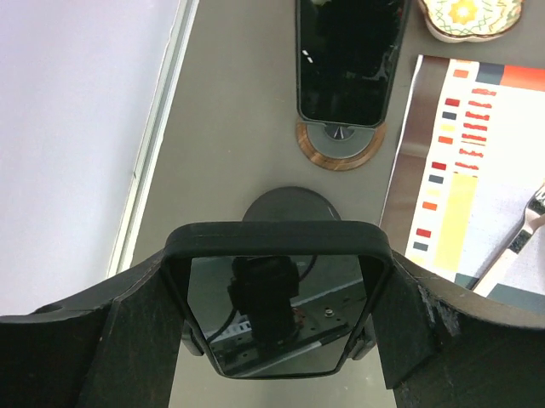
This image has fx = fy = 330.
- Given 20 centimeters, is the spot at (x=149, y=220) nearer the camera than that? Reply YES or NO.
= NO
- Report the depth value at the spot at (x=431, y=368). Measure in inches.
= 3.1
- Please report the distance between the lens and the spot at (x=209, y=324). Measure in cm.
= 13.6
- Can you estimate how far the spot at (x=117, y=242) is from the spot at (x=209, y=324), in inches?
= 12.7
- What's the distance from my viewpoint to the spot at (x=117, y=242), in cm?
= 41.1
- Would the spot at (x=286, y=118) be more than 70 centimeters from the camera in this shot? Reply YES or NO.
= NO
